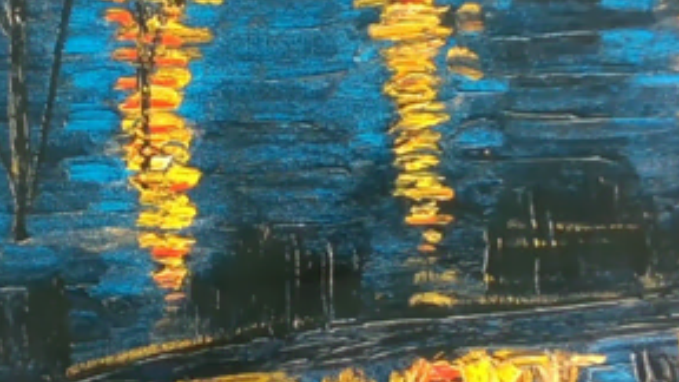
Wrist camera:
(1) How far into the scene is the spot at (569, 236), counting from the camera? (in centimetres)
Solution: 45.7 cm
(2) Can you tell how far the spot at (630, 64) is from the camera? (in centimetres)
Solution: 45.6 cm
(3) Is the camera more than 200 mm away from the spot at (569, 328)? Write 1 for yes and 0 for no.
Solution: 1
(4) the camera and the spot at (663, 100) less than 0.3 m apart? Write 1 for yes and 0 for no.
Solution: 0
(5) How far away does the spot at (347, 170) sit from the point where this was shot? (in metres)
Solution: 0.448 m
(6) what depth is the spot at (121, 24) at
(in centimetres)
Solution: 43.8 cm
